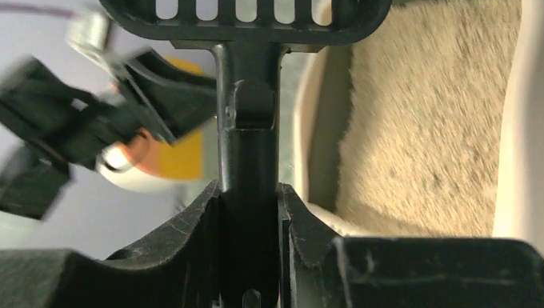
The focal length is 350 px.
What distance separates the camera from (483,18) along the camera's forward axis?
1.142 ft

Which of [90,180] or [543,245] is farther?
[90,180]

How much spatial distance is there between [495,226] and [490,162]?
0.102m

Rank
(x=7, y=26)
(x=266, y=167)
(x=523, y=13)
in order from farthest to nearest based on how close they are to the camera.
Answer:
(x=7, y=26)
(x=523, y=13)
(x=266, y=167)

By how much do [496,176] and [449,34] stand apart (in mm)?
159

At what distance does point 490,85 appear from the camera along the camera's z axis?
1.123ft

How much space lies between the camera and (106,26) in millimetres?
348

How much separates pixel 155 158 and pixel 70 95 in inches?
8.57

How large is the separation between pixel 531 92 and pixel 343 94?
0.820 feet

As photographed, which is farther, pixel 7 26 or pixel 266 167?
pixel 7 26

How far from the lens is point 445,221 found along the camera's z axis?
1.186 feet

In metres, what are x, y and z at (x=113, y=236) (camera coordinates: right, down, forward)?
(-0.388, 0.201, 0.843)

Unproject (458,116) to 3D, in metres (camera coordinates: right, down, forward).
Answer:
(0.194, -0.039, 0.360)

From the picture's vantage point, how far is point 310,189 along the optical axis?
0.436 meters

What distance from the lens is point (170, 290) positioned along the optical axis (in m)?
0.061

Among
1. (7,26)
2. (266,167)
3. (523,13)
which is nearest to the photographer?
(266,167)

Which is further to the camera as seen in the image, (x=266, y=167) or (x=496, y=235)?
(x=496, y=235)

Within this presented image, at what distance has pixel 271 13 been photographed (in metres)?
0.121

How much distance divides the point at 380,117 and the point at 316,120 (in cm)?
8.0

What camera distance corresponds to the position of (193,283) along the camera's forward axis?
0.257 ft

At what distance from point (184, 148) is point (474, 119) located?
0.443 meters

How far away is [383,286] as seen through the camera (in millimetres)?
32

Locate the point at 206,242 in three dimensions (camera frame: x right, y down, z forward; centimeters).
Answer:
(-1.8, 2.4, 9.6)
